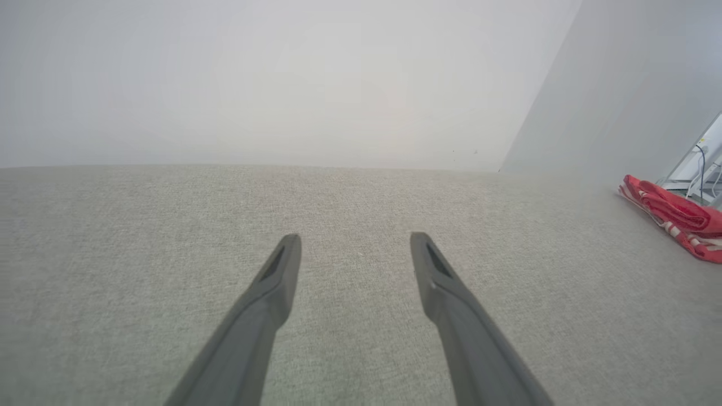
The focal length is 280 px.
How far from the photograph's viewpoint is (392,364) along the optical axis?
0.496 feet

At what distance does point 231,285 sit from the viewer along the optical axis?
17.7 centimetres

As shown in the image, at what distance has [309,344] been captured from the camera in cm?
15.4

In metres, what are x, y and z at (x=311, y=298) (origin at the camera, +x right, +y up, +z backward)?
(-0.031, -0.066, -0.176)

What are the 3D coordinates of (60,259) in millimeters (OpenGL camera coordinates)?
(-204, -44, -177)

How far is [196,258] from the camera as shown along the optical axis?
0.190 metres

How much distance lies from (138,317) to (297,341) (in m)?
0.093

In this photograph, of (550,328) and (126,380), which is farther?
(550,328)

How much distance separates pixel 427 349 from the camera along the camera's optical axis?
0.522ft

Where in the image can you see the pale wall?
[282,85]

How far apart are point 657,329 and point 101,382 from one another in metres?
0.353

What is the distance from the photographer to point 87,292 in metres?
0.161

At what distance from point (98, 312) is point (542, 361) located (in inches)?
10.39

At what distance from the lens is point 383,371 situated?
148 millimetres

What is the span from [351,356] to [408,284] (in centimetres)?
6.1

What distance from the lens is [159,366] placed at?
136 mm
